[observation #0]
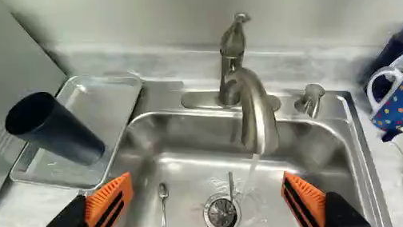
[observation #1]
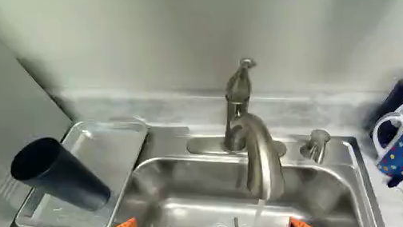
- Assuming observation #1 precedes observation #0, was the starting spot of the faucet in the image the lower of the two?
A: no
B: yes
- B
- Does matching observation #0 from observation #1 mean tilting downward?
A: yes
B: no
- A
